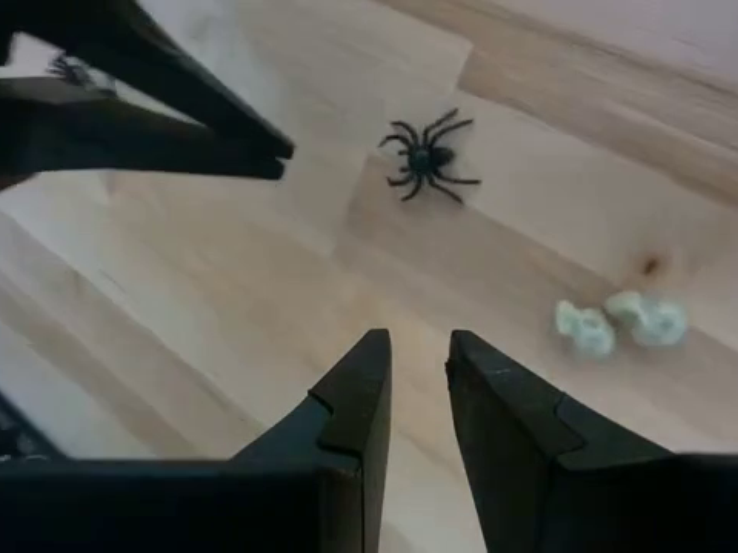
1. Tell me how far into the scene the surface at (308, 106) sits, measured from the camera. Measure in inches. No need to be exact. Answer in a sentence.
The surface at (308, 106) lies at roughly 7in from the camera.
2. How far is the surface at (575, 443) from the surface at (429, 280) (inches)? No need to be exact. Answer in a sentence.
Going straight from the surface at (575, 443) to the surface at (429, 280) covers 4in.
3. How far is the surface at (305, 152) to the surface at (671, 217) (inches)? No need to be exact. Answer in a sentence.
A string stretched from the surface at (305, 152) to the surface at (671, 217) would measure 5in.
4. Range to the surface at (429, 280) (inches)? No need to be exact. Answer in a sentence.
The surface at (429, 280) lies at roughly 7in from the camera.
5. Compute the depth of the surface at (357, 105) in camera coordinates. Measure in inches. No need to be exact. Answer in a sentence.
From the viewpoint of this photo, the surface at (357, 105) is 7in away.
